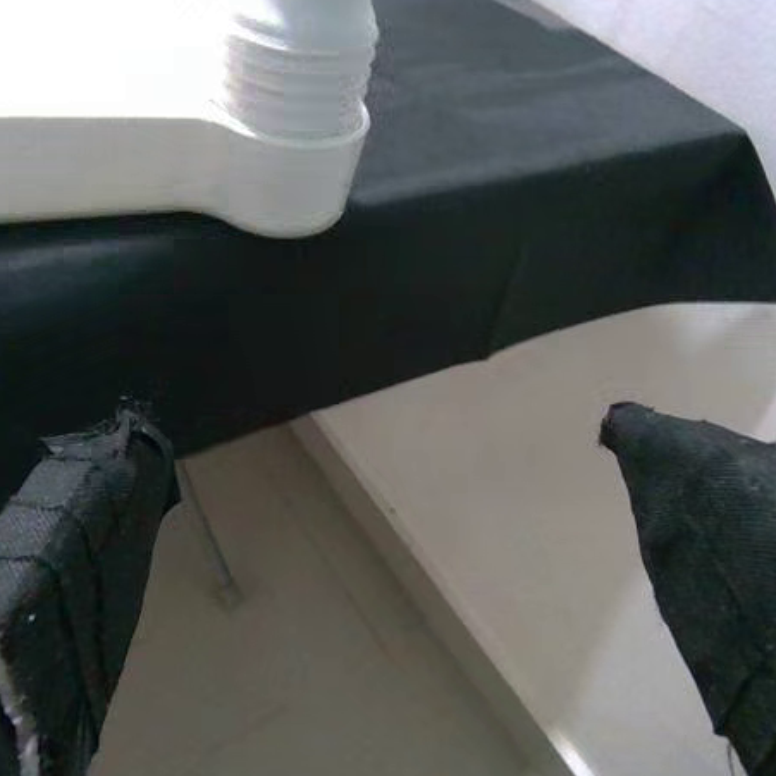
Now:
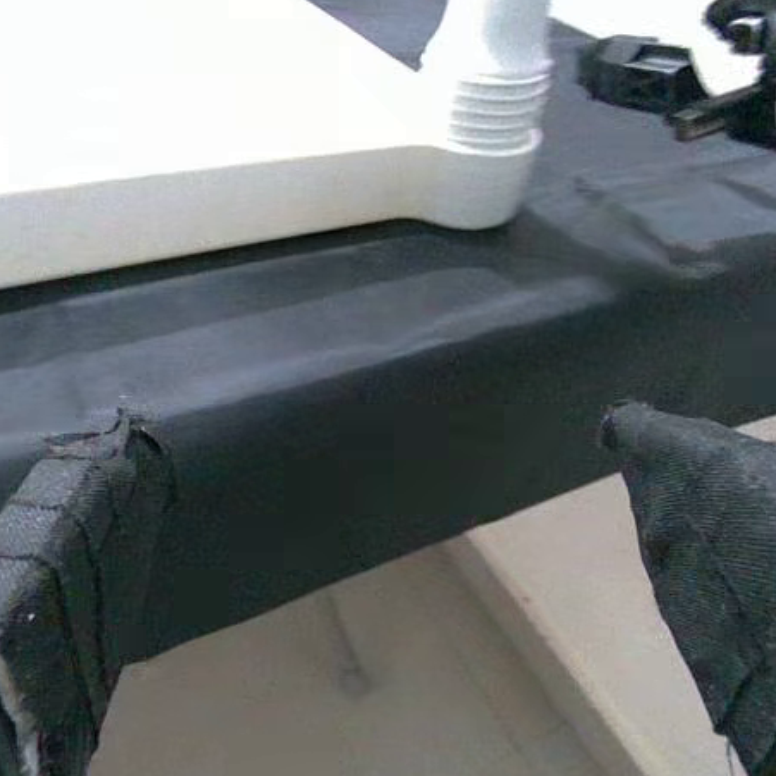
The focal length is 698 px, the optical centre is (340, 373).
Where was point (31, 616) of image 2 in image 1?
on the gripper
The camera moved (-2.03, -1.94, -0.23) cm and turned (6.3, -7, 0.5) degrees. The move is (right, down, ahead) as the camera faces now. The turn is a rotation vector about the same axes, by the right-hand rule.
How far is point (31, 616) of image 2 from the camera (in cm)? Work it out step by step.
Match in image 1: it moves with the camera, so can't triangulate
Depth ≈ 6.4 cm
